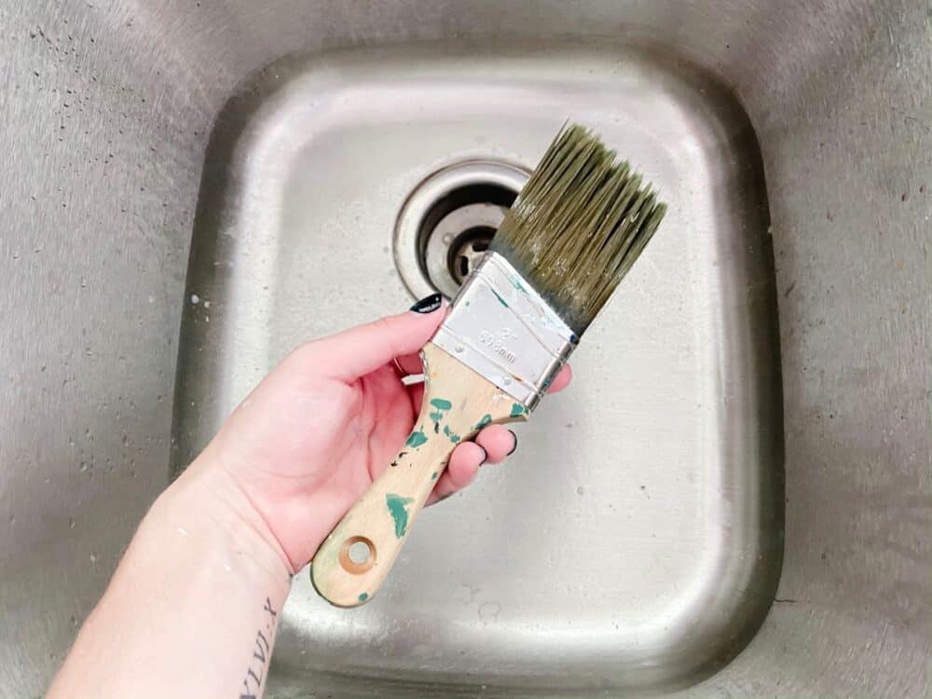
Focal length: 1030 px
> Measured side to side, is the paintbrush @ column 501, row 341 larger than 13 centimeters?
No
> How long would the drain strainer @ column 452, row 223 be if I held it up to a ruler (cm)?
9.6
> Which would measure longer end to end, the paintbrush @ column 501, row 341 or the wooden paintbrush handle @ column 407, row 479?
paintbrush
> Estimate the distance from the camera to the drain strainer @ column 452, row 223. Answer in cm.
64.4
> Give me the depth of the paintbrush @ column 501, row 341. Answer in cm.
48.8
